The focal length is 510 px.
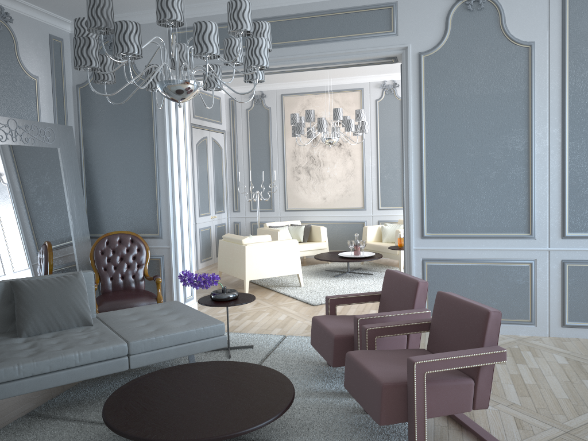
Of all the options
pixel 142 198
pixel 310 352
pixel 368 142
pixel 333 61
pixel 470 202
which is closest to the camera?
pixel 310 352

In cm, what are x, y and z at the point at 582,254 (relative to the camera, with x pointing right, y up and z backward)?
(211, -31, -372)

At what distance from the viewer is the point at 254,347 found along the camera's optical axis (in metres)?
3.73

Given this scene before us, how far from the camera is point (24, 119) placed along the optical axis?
4201 mm

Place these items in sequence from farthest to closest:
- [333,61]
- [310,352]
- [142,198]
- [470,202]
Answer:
[142,198], [333,61], [470,202], [310,352]

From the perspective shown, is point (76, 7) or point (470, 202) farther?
point (76, 7)

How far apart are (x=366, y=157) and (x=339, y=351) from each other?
204 inches

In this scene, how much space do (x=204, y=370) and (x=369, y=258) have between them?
3.85 m

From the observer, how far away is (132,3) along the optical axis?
424 cm

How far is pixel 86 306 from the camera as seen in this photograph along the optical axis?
3.17 metres

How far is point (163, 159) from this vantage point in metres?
4.57

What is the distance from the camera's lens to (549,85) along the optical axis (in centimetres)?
370

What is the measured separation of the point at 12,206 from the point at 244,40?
2274mm

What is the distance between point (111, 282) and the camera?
4.38 metres

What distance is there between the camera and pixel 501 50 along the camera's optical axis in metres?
3.77

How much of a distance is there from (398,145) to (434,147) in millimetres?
3687

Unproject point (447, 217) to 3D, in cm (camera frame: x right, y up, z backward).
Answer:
(119, -4, -395)

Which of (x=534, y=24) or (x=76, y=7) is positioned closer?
(x=534, y=24)

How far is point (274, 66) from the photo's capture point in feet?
14.0

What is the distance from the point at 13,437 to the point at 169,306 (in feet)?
4.18

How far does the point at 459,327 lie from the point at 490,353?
0.82 feet

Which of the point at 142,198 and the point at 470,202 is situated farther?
the point at 142,198

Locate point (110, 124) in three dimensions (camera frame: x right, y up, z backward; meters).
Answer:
(-1.69, 0.80, -4.69)
